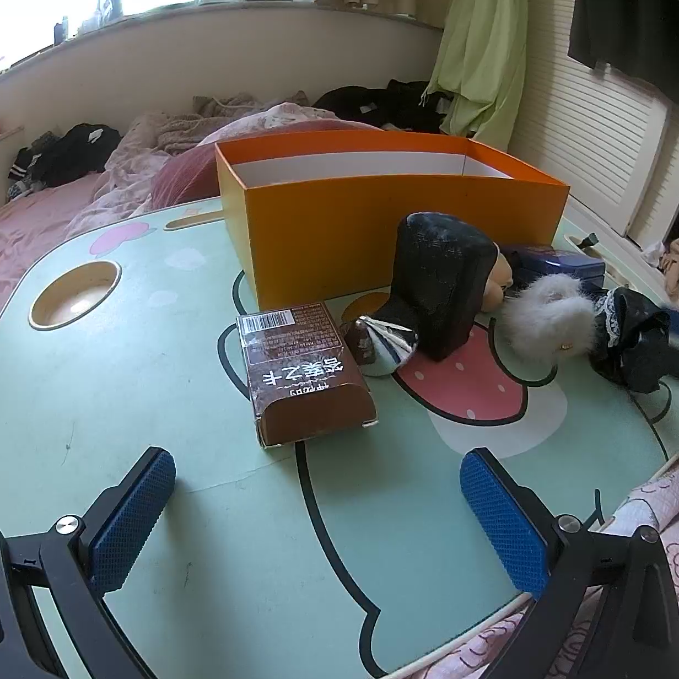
I'm curious how wide the brown box @ 301,372 is. Give it in centimeters. Roughly is fine. Write numbers in words.
four centimetres

